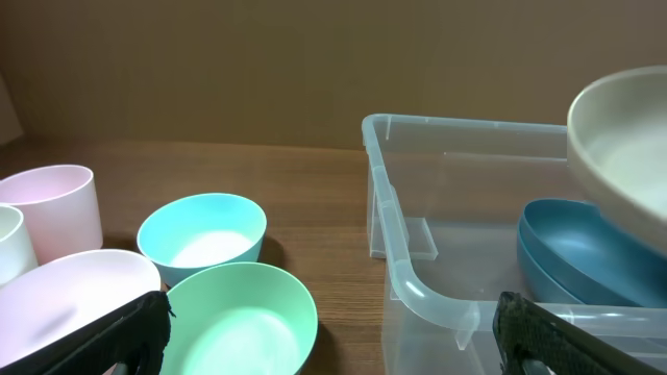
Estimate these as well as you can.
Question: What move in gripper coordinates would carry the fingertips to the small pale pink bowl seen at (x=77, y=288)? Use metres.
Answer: left by 0.218; down by 0.130; forward by 0.147

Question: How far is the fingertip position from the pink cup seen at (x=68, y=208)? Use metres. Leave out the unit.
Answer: 0.315

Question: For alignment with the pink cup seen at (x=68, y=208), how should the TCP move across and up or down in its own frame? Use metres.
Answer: left by 0.239; down by 0.077

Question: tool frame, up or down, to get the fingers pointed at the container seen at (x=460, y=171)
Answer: down

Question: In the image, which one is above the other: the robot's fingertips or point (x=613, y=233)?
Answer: Point (x=613, y=233).

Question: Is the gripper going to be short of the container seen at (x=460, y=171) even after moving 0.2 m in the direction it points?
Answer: Yes.

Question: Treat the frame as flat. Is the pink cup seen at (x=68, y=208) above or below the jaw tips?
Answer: Above.

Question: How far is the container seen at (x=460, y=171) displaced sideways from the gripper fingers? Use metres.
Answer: right by 0.147

